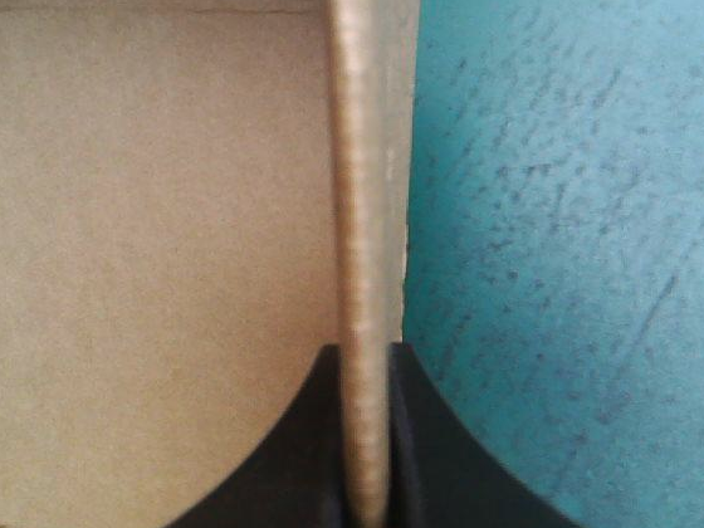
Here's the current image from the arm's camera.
Prompt: Is point (409, 463) in excess of 17cm from the lens?
Response: no

Prompt: What is the distance between point (648, 500) and point (575, 275), measured point to point? In cm, please. A rough figure will do. Use a full sentence.
Response: A string stretched from point (648, 500) to point (575, 275) would measure 7cm.

Prompt: does point (428, 106) sit further than 30cm away from the lens
Response: no

Prompt: Depth of point (575, 275) from the viewer? In cm, please. A rough figure will do. Use a full sentence.
Response: The estimated depth of point (575, 275) from the camera is 21cm.

Prompt: What is the depth value of point (648, 500)? In cm, please. A rough figure will do. Use a full sentence.
Response: The camera is separated from point (648, 500) by 20cm.

Prompt: Point (409, 463) to point (627, 526), how far? In cm, please. A rough figure will do. Use a full sentence.
Response: A string stretched from point (409, 463) to point (627, 526) would measure 16cm.

